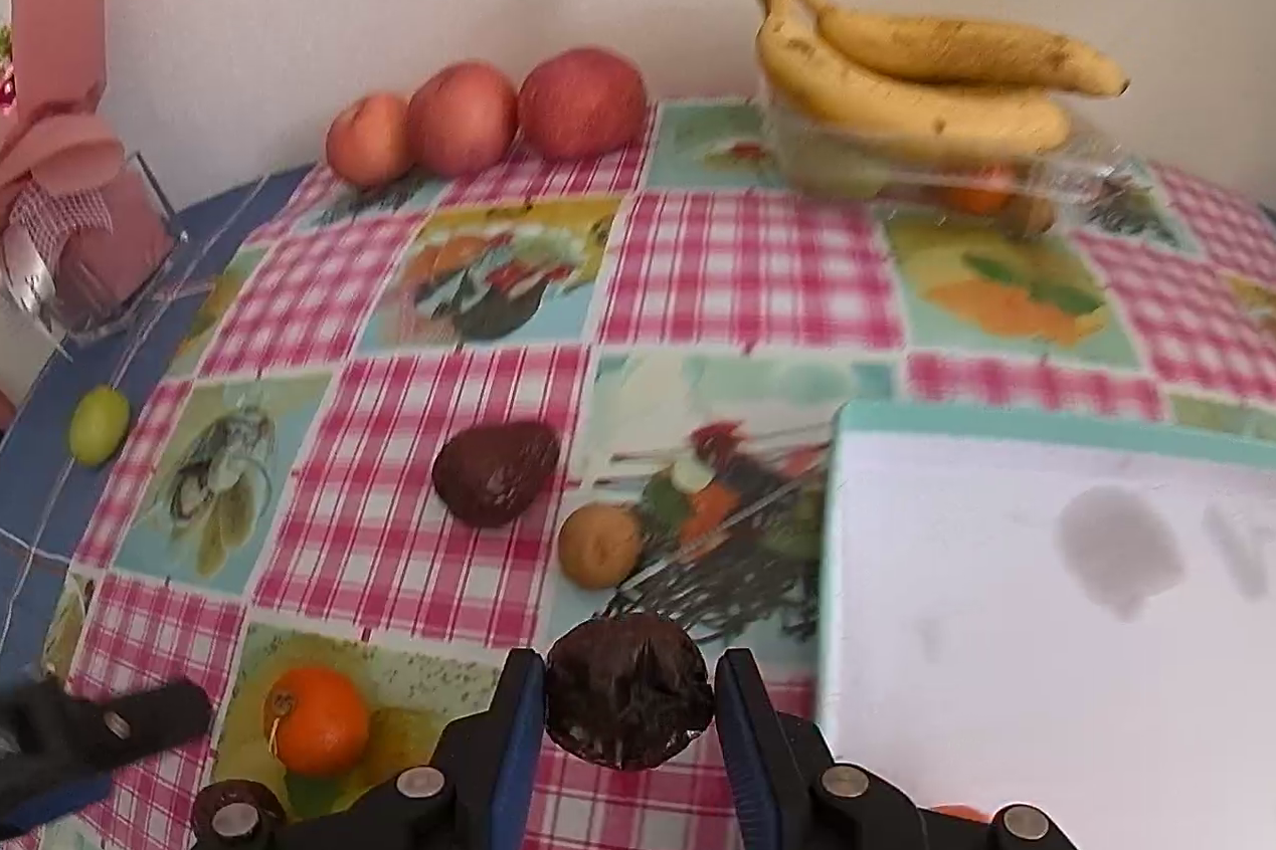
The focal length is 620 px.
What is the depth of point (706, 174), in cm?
30.5
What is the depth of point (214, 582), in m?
0.220
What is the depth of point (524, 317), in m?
0.257
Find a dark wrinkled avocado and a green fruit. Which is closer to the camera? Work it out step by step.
Dark wrinkled avocado: pixel (628, 695), depth ≈ 10.9 cm
Green fruit: pixel (99, 428), depth ≈ 26.7 cm
Depths: 10.9 < 26.7
Closer: dark wrinkled avocado
